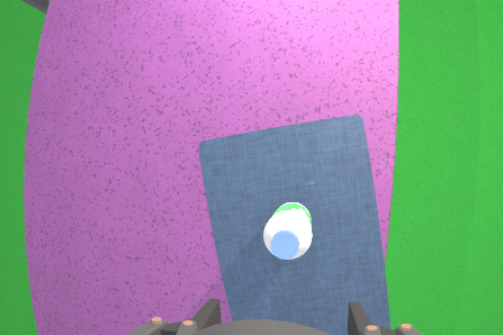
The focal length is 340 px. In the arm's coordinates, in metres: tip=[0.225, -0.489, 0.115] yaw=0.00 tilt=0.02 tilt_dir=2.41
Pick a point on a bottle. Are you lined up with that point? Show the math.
Bottle: pixel (286, 238)
Where the gripper would land: (296, 242)
Error right in the picture ≈ -0.010 m
Error up in the picture ≈ 0.004 m
Picture right, in the arm's axes = (cos(yaw), sin(yaw)) = (cos(0.00), sin(0.00)) = (1.000, 0.000)
Picture up, in the arm's axes = (-sin(yaw), cos(yaw)) = (0.000, 1.000)
Move = error right × picture right + error up × picture up = -0.010 × (1.000, 0.000) + 0.004 × (0.000, 1.000) = (-0.010, 0.004) m
Goal = tip + move = (0.225, -0.489) + (-0.010, 0.004) = (0.215, -0.485) m
Length of the move = √((-0.010)² + 0.004²) = 0.011 m
Lined up (within 0.02 m)? 0.011 < 0.02, so yes
